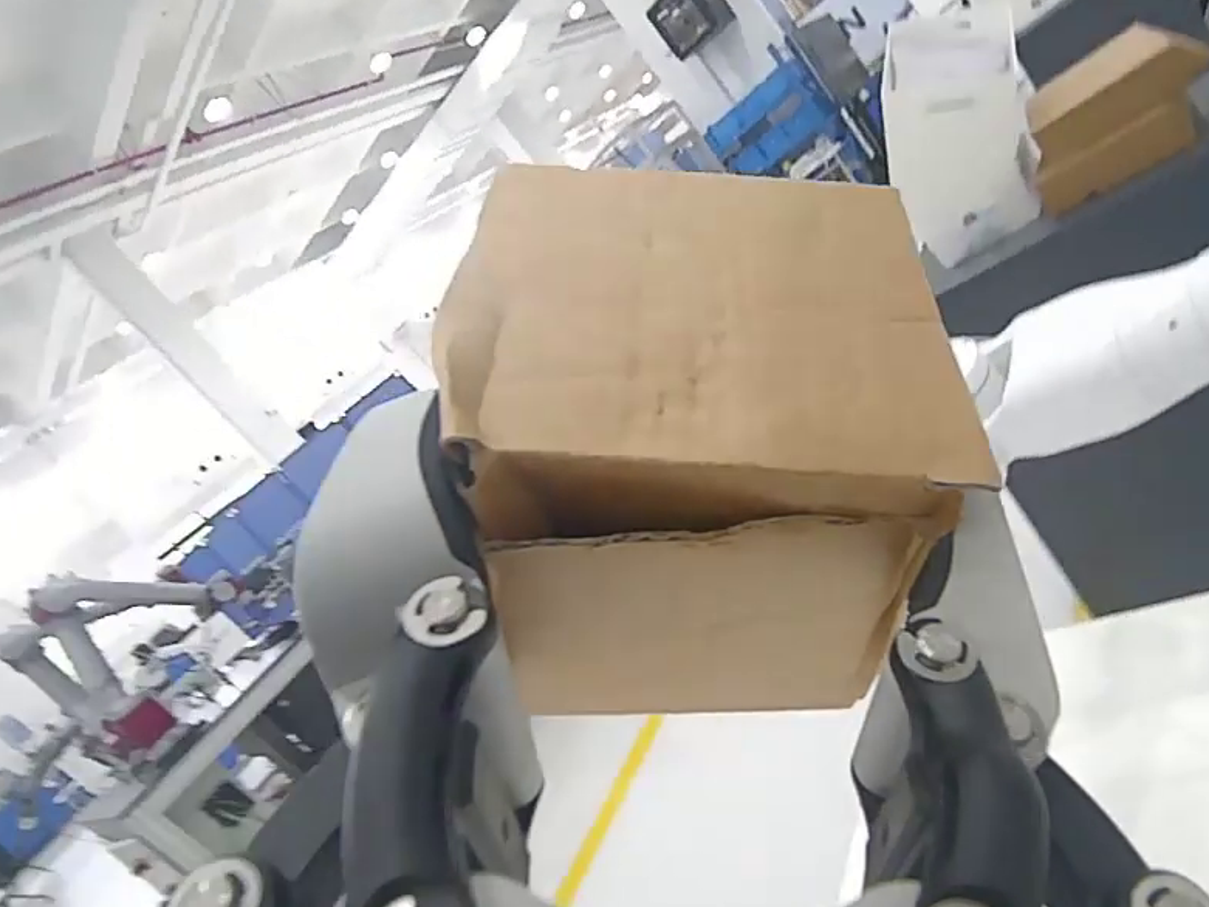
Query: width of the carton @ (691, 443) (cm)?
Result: 7.4cm
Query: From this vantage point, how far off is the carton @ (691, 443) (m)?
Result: 0.099m
